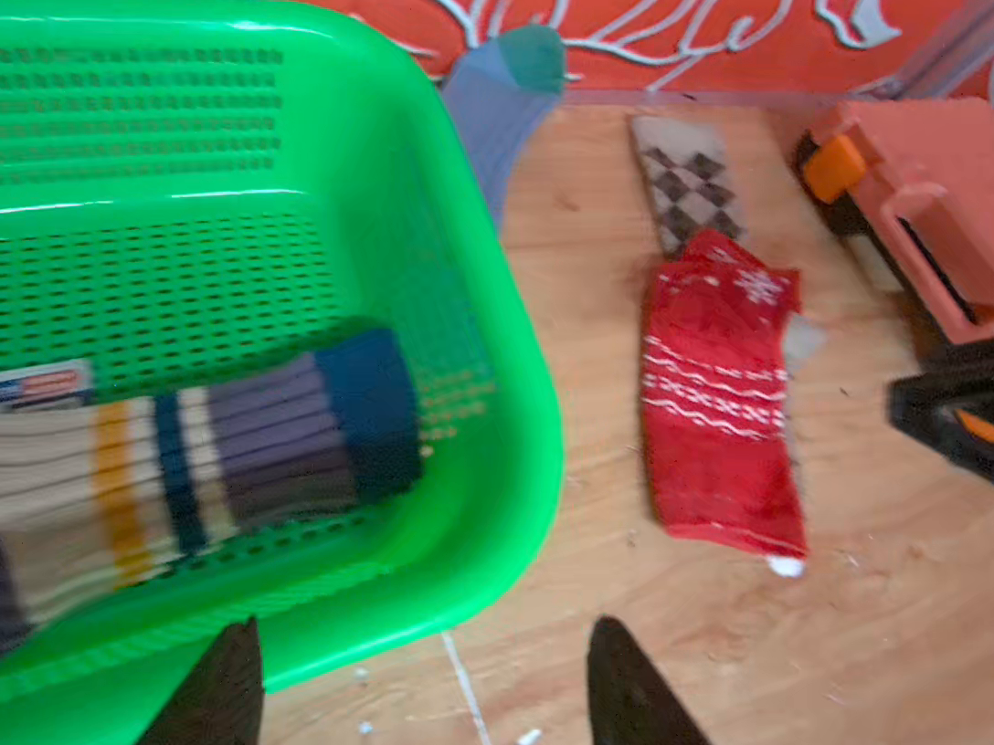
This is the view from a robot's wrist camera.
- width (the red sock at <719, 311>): 86 mm
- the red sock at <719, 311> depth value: 363 mm
